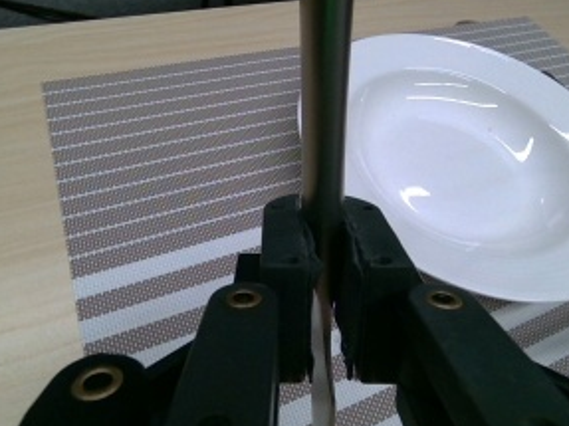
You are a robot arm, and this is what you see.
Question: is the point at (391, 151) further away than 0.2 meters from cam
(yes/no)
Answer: yes

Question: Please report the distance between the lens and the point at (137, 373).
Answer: 6.0 centimeters

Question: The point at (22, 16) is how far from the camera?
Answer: 130.1 centimeters

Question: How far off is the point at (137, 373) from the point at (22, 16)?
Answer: 159.1 centimeters

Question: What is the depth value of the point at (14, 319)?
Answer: 19.4 centimeters

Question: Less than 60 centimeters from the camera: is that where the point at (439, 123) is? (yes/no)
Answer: yes

